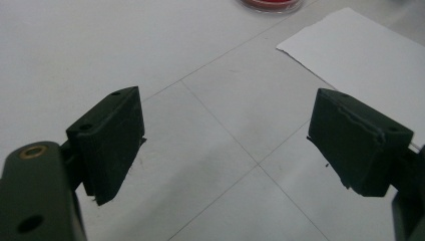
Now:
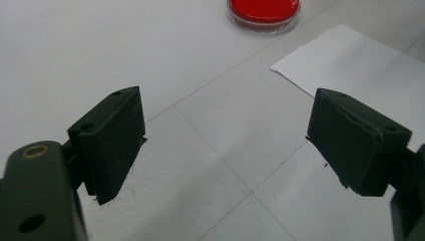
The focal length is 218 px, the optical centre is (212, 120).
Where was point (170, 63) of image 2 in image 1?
[176, 39]
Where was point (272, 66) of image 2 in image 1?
[278, 45]
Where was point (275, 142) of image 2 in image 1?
[280, 117]
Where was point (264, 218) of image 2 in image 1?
[270, 188]
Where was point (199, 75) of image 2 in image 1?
[206, 52]
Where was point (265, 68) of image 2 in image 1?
[271, 47]
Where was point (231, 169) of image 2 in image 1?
[237, 142]
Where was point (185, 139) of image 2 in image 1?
[192, 112]
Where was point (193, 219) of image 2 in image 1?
[201, 188]
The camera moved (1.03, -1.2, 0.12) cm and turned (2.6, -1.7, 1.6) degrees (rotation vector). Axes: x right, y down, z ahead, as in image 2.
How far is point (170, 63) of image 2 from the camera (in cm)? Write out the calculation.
Match in image 1: (176, 39)
Lens distortion: small
Corrected for the turn = (176, 39) rotated by (-2.6, 1.7, -1.6) degrees = (181, 51)
Shift in y = 51 - 63 = -12 px
Pixels from centre = 51 - 120 = -69 px
Depth = (focal length * move down - pixels from centre * move ahead) / shift = (218 * (-1.2) - (-69) * 0.12) / (-12) = (-261.6 - (-8.28)) / (-12) = -253.32 / (-12) = 21.1 cm
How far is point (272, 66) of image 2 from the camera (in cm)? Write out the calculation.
Match in image 1: (278, 45)
Lens distortion: small
Corrected for the turn = (278, 45) rotated by (-2.6, 1.7, -1.6) degrees = (282, 53)
Shift in y = 53 - 66 = -13 px
Pixels from centre = 53 - 120 = -67 px
Depth = (focal length * move down - pixels from centre * move ahead) / shift = (218 * (-1.2) - (-67) * 0.12) / (-13) = (-261.6 - (-8.04)) / (-13) = -253.56 / (-13) = 19.5 cm
